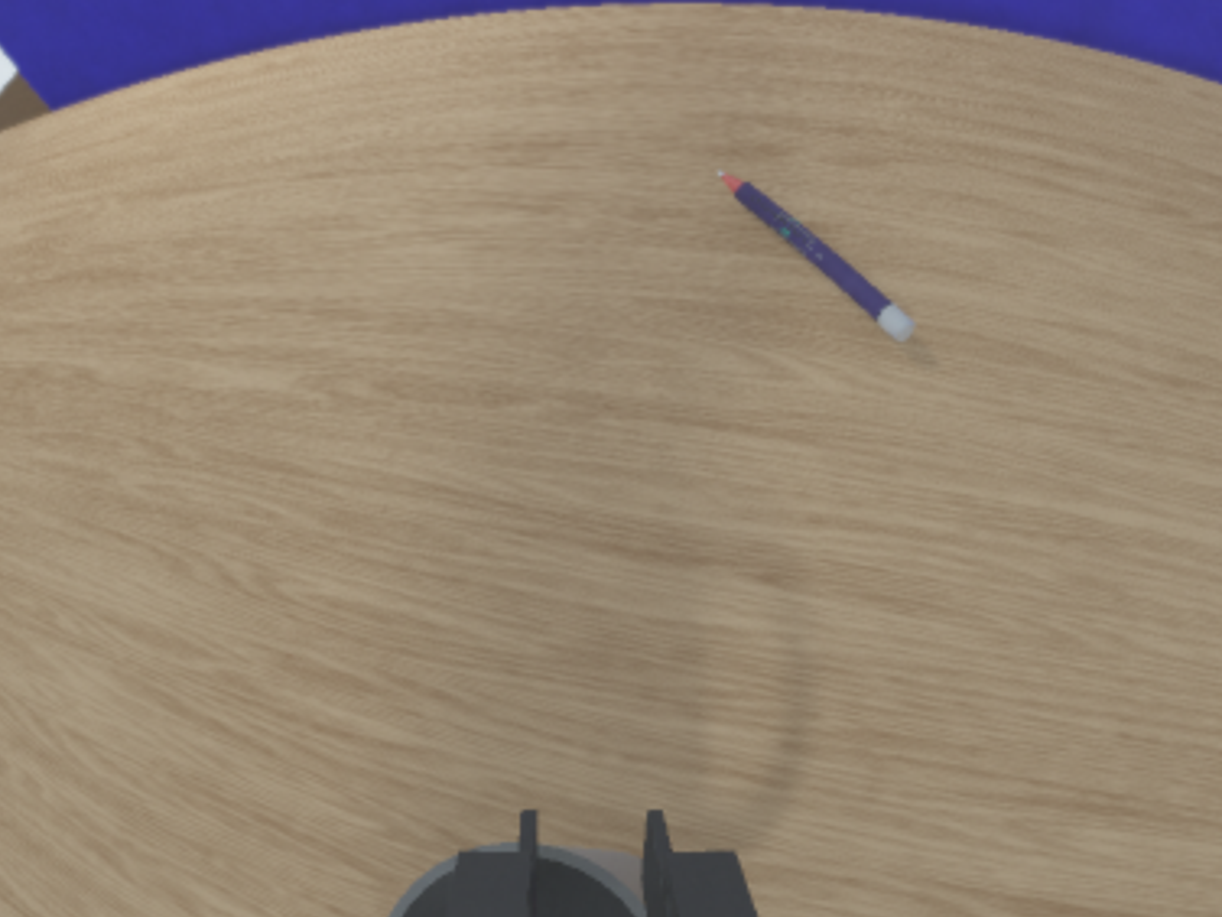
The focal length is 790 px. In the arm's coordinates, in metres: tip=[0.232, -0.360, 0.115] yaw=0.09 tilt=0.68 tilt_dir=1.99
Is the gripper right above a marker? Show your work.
Marker: pixel (823, 258)
Spot straight below the gripper: (648, 850)
Offset right in the image ≈ 0.090 m
Offset up in the image ≈ 0.242 m
Image right, in the arm's axes = (cos(yaw), sin(yaw)) = (cos(0.09), sin(0.09)) = (0.996, 0.090)
Image up, in the arm's axes = (-sin(yaw), cos(yaw)) = (-0.090, 0.996)
Move = offset right × image right + offset up × image up = 0.090 × (0.996, 0.090) + 0.242 × (-0.090, 0.996) = (0.068, 0.249) m
Target = tip + move = (0.232, -0.360) + (0.068, 0.249) = (0.300, -0.111) m
Distance to move = √(0.068² + 0.249²) = 0.258 m
Lined up (within 0.02 m)? 0.258 ≥ 0.02, so no
